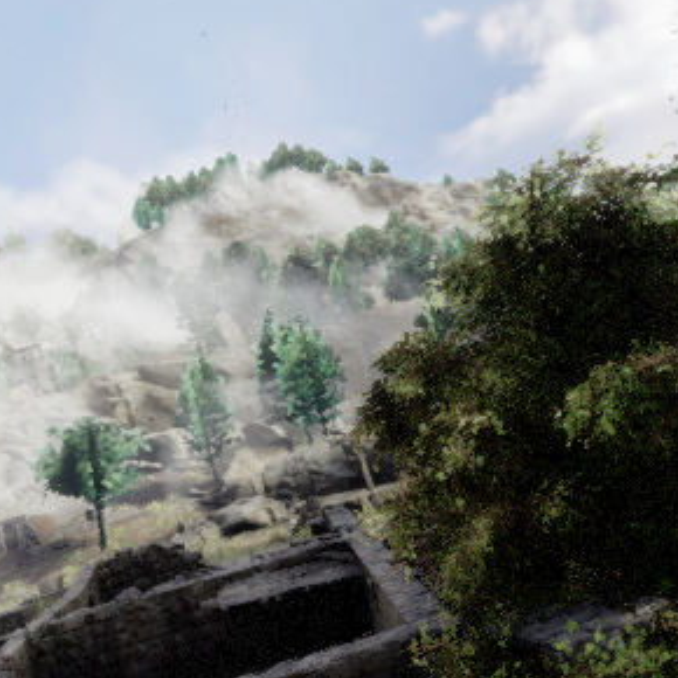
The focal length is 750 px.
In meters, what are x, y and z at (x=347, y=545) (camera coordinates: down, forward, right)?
(6.07, 21.62, 0.11)

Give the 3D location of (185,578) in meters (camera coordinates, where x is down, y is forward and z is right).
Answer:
(9.86, 29.94, -6.33)

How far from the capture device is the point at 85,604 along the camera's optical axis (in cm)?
2600

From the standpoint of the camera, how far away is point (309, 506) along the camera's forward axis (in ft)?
134

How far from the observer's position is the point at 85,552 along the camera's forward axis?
4753 cm

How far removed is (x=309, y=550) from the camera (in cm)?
2171

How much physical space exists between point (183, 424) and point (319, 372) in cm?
1264

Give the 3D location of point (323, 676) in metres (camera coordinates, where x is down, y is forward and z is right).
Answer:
(5.46, 12.02, -0.31)

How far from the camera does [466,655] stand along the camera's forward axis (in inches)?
298

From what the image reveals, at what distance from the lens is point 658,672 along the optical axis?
645 cm

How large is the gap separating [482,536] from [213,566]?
15916mm

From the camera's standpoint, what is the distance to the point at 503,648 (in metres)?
7.45

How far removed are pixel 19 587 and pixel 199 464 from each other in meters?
31.7

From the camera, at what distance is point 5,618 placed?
28.5 m

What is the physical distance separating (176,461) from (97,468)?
30.8 meters

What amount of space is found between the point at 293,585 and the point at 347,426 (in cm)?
5964

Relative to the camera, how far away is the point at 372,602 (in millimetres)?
18869

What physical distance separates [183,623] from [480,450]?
1317 cm
